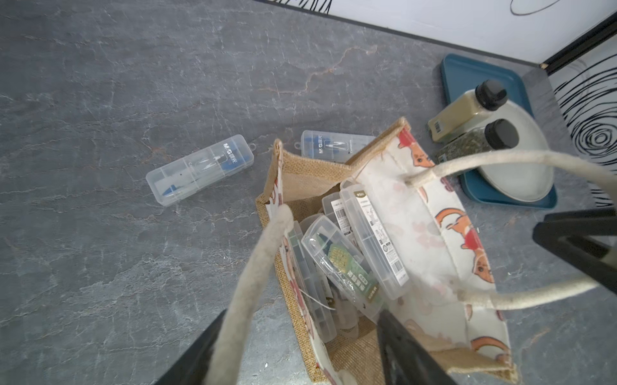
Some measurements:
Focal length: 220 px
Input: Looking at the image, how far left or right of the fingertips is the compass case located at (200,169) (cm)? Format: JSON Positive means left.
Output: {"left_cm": 13.4}
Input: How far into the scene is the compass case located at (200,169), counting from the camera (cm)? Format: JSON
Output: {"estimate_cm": 27.2}
